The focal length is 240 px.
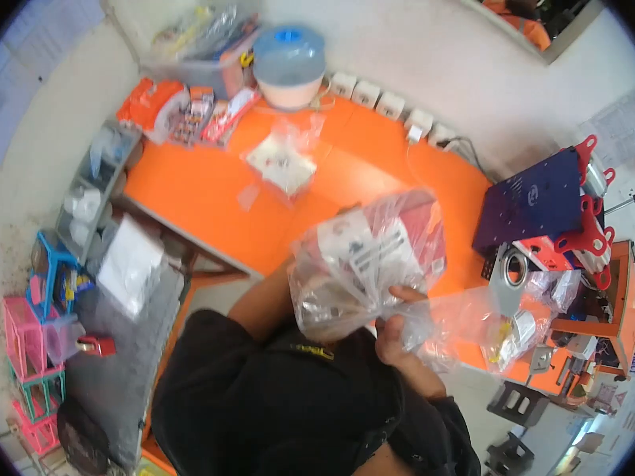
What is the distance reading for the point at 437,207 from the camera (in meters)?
0.27

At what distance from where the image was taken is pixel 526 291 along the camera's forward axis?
65.5 centimetres

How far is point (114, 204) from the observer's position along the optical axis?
629 millimetres

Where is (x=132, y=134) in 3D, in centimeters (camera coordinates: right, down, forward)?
(-62.2, -35.6, 59.1)

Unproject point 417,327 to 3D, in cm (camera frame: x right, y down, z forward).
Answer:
(10.1, 9.0, 21.9)

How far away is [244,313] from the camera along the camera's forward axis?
1.273 ft

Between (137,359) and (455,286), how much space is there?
1.12 m

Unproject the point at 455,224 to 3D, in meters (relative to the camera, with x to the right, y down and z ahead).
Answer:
(0.459, -0.047, 0.720)

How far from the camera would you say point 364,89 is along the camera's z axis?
699 mm

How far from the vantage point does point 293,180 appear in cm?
63.9

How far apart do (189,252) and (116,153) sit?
2.722 feet

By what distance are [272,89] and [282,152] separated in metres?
0.23

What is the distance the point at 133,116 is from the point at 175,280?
0.58 meters

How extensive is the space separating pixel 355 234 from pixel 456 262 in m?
0.61

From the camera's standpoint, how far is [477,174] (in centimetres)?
70.8

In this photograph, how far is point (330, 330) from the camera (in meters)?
0.28

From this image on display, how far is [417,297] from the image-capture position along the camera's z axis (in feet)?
0.74

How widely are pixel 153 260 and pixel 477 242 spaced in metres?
1.04
